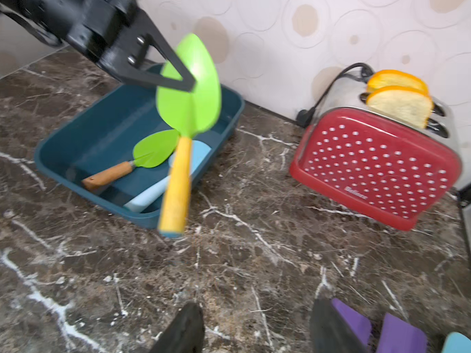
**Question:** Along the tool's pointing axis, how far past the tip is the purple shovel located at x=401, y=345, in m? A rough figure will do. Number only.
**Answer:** 0.15

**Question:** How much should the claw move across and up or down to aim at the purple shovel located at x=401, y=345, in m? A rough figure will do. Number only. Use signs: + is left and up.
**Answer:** -0.22, -0.28

